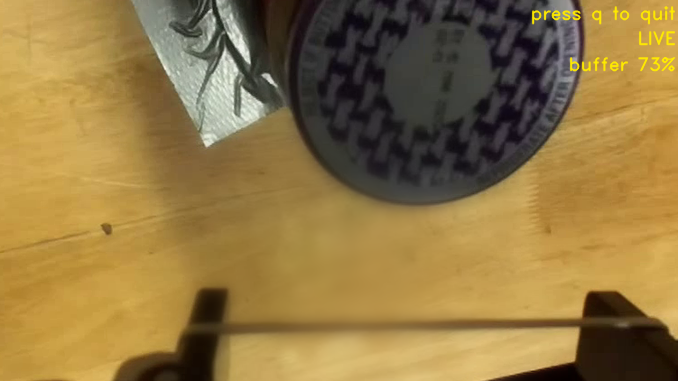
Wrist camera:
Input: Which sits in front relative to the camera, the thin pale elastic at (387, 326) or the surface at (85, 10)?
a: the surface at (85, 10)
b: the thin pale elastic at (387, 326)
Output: a
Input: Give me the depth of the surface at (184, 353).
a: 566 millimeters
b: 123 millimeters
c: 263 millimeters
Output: b
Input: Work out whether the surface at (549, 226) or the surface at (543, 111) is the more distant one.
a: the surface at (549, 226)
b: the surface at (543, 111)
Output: a
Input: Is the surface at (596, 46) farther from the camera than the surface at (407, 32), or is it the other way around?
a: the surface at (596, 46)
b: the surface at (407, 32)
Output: a
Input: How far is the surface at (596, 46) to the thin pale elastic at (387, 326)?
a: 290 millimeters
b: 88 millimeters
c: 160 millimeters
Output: c
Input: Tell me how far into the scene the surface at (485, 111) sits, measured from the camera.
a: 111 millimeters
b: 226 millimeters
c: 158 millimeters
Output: c
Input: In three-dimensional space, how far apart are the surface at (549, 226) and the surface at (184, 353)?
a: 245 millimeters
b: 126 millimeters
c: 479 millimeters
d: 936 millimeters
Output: a
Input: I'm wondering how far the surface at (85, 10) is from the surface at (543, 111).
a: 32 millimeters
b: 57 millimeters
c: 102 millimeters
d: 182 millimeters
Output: d
